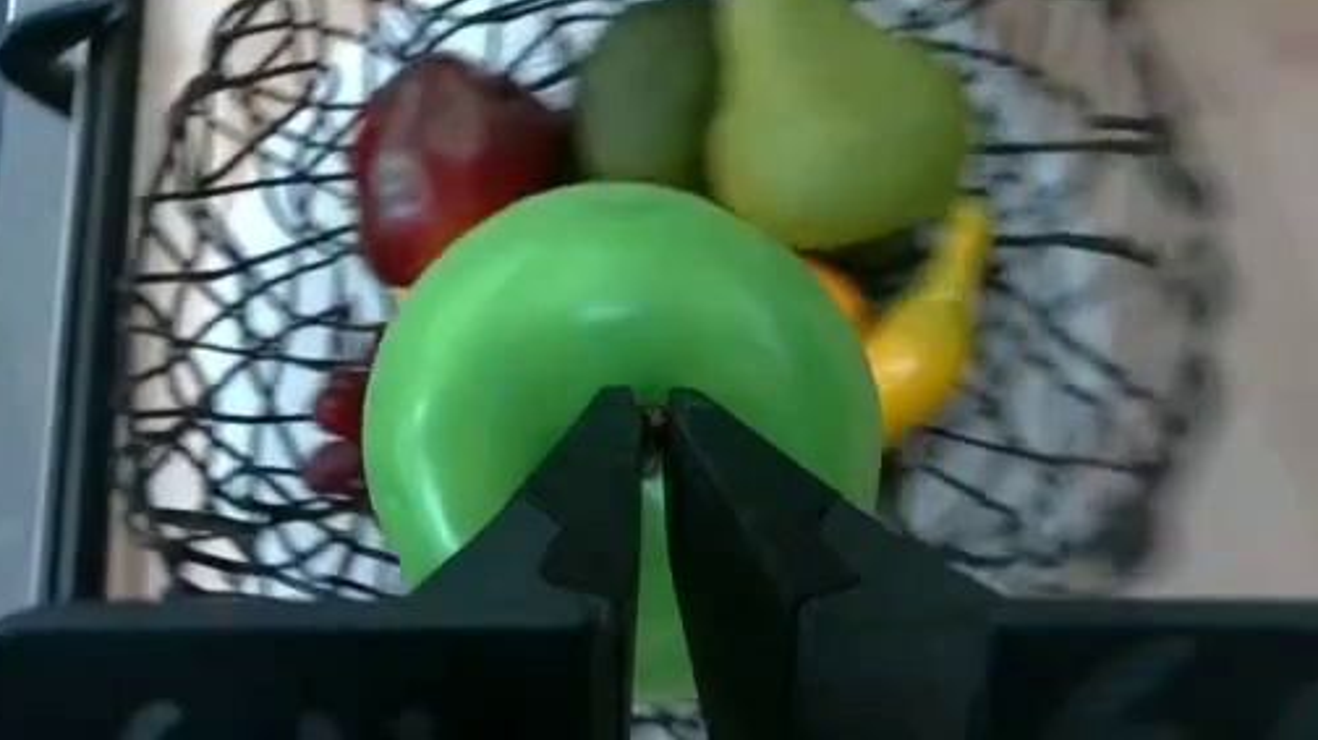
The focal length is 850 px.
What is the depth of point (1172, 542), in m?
0.265
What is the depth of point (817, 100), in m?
0.241
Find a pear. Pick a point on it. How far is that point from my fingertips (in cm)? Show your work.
Where the fingertips would meet: pixel (653, 425), depth ≈ 11.0 cm
Pear: pixel (838, 129), depth ≈ 23.7 cm
Ahead = object depth − fingertip depth = 23.7 − 11.0 = 12.7 cm
Right of the fingertips ≈ 6.4 cm
Down from the fingertips ≈ -6.0 cm
Distance = √(ahead² + right² + down²) = √(12.7² + 6.4² + (-6.0)²) = 15.4 cm
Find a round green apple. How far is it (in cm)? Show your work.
Pixel: (610, 286)
Edges: (368, 403), (848, 325)
Size in the image = √((848 − 368)² + (403 − 325)²) = 486 px
True size ≈ 6.8 cm
Distance from the camera = focal length × true size ÷ size in the image = 850 × 6.8 ÷ 486 = 11.9 cm
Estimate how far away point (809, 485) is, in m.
0.077
